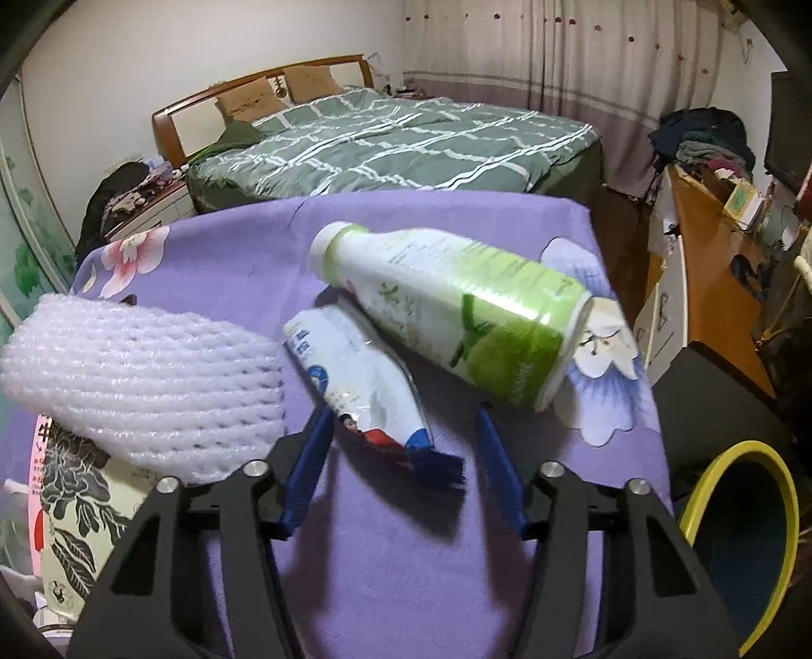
In this image, is the wrapper narrower than 80 mm? Write 1 for yes and 0 for no.
1
